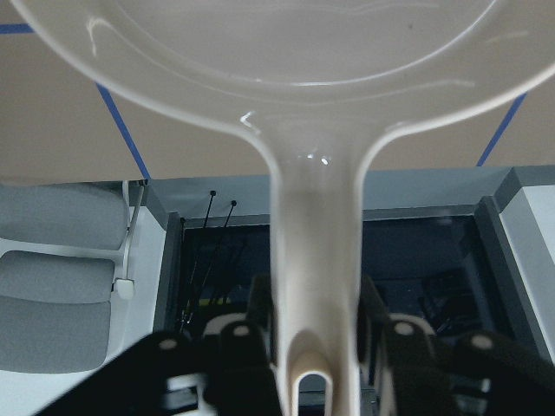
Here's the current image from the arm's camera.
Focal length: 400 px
Out of the surface at (124, 295) and the surface at (106, 368), closest to the camera is the surface at (106, 368).
Measured in 3D, the distance from the surface at (218, 172) to the surface at (485, 191) is 62 inches.
For the surface at (485, 191) versus the surface at (273, 104), the deeper object is the surface at (485, 191).
Of the surface at (482, 340) and the surface at (218, 172), the camera is closer to the surface at (482, 340).
Measured point to point, the surface at (273, 104) and the surface at (106, 368) are 4 inches apart.
